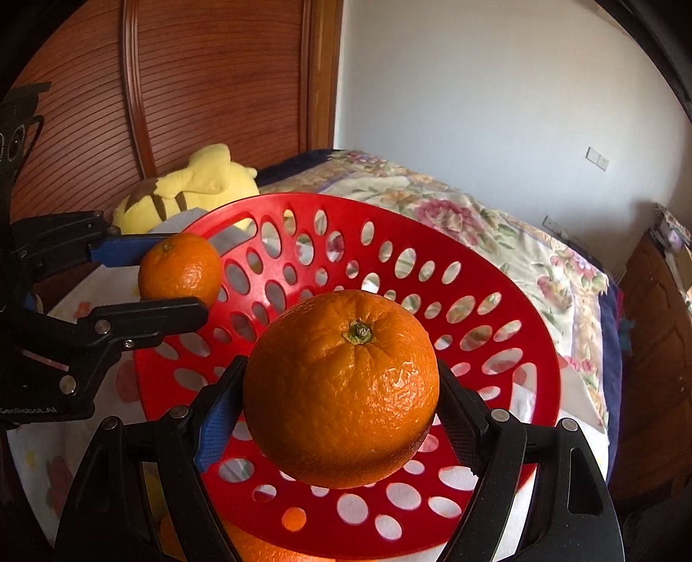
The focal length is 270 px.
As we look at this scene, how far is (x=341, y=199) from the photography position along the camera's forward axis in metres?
0.215

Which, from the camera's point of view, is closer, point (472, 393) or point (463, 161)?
point (472, 393)

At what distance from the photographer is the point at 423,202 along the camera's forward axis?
0.951 meters

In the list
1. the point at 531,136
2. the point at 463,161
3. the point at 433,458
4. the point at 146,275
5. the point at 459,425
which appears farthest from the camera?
the point at 463,161

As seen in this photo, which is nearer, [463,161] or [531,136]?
[531,136]

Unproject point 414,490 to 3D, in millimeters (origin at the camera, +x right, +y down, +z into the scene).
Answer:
(38, 105, 103)

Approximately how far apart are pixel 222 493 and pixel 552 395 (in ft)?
0.526

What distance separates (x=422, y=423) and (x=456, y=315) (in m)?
0.136

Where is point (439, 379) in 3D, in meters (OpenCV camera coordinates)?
(0.039, 0.036, 0.094)

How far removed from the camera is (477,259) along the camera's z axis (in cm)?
18.2

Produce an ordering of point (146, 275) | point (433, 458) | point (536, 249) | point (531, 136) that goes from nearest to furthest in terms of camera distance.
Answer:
point (146, 275), point (433, 458), point (536, 249), point (531, 136)

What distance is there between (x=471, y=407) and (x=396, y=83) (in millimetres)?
2025

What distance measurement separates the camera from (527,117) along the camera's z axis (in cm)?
107.7

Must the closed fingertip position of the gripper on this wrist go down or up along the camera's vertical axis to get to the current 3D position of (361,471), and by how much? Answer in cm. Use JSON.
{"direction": "down", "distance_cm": 2.3}

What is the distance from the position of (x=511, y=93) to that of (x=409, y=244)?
67.58 inches

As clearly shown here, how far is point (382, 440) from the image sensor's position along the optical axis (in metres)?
0.069

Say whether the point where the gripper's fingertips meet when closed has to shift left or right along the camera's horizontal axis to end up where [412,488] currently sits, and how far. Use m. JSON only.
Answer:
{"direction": "right", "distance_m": 0.037}

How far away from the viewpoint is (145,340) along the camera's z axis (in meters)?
0.082

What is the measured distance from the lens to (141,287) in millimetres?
97

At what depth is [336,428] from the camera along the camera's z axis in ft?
0.218

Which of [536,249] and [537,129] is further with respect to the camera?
[537,129]

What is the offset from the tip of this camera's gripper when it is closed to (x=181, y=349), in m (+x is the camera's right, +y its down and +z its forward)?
(-0.098, 0.003, 0.012)

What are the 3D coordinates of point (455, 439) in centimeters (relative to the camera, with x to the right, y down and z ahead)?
(4.1, 5.5, 7.7)

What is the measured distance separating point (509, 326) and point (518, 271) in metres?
0.750

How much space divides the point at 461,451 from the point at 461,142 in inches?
74.85

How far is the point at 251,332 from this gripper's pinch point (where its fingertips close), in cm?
10.2

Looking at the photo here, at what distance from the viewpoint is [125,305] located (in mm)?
80
